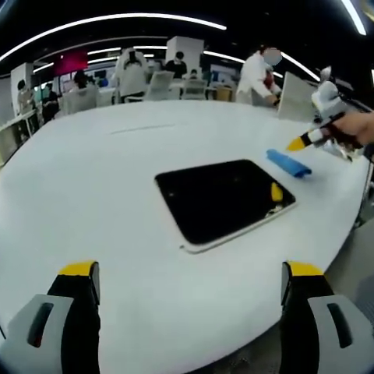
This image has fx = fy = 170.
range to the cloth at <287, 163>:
0.36 m.
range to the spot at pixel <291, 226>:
0.23 m.
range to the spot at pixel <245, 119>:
0.76 m.
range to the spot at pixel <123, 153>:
0.37 m.
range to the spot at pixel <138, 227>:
0.21 m.
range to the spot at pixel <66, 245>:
0.17 m.
